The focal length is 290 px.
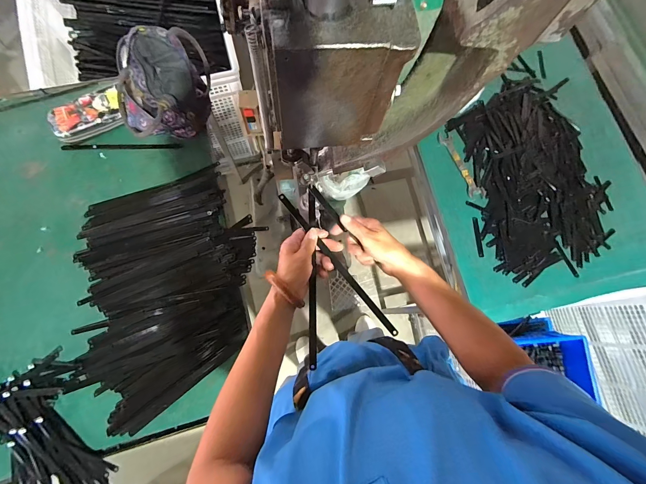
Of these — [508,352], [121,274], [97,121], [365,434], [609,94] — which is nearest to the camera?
[365,434]

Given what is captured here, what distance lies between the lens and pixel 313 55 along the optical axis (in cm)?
19.8

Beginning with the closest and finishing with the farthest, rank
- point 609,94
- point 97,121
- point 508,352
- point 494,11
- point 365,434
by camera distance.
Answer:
point 494,11, point 365,434, point 508,352, point 97,121, point 609,94

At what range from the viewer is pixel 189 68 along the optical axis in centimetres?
73.0

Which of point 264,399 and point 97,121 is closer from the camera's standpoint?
point 264,399

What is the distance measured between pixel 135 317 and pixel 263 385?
450mm

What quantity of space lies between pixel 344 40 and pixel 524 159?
0.804 meters

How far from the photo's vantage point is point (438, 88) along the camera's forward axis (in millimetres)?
272

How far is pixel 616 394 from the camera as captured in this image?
1225 millimetres

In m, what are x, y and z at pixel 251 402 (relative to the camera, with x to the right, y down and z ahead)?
(-0.095, 0.214, 0.388)

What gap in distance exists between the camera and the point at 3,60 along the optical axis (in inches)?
68.20

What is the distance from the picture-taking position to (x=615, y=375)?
1.225 metres

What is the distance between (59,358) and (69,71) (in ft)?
4.101

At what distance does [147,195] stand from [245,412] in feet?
2.084

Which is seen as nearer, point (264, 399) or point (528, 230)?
point (264, 399)

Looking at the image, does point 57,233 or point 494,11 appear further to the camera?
point 57,233

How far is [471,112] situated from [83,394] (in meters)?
1.206

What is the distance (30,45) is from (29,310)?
3.387 ft

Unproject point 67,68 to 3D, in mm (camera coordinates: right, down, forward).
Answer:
(-1080, -733, 1231)

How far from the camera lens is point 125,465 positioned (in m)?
1.350

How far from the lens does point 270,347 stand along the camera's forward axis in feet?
1.339

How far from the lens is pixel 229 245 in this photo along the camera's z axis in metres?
0.738

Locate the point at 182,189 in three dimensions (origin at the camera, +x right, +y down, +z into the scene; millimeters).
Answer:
(-371, -139, 768)
